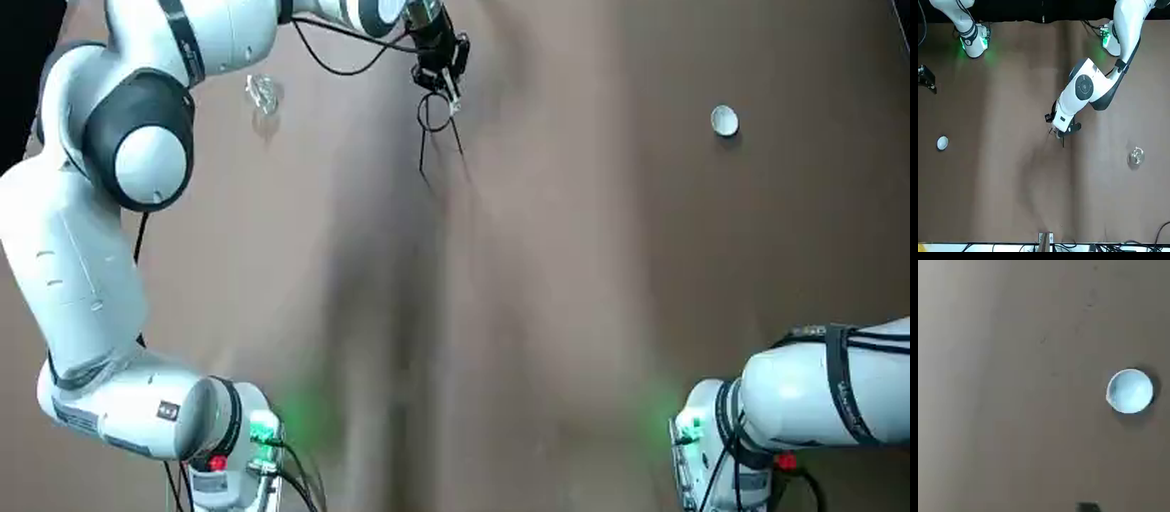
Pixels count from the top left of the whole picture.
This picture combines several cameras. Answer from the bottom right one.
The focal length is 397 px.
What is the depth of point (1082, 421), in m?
0.611
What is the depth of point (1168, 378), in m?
0.599
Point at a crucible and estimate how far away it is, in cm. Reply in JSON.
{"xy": [1131, 391], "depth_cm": 59.4}
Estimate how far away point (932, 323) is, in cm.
60.3
